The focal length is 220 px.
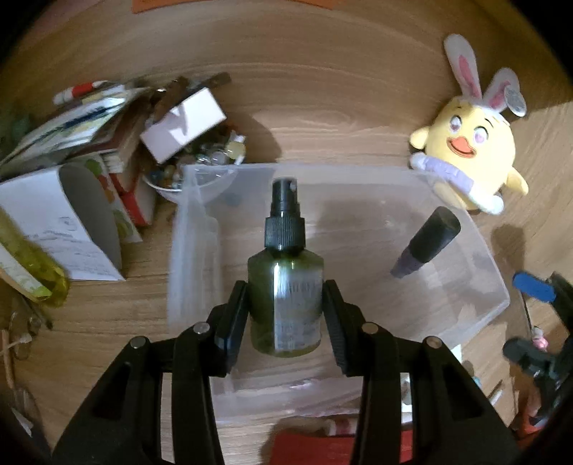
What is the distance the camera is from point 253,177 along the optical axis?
16.7 cm

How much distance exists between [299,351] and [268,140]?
0.25 meters

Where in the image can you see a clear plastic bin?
(483, 308)

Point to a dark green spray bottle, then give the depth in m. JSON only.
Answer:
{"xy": [285, 286], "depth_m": 0.098}

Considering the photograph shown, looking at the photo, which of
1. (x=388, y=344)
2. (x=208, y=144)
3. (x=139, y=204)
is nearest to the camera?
(x=388, y=344)

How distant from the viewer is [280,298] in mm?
98

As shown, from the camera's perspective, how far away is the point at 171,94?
5.23 inches

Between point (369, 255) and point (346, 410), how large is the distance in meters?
0.15

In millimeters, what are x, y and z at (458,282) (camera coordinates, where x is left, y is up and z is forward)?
(-213, -63, 206)

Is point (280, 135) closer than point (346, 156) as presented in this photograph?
Yes

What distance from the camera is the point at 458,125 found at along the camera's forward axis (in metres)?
0.21

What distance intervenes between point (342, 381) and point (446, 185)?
222 mm

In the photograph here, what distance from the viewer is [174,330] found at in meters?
0.08

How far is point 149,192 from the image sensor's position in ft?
0.63

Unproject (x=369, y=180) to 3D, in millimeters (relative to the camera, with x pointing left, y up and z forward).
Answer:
(-77, 48, 191)

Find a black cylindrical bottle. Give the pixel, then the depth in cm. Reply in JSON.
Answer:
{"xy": [426, 241], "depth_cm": 14.5}

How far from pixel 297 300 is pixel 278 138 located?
236 mm

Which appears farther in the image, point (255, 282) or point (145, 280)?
point (145, 280)

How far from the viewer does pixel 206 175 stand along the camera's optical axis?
15.5cm

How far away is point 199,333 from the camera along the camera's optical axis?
0.246 ft
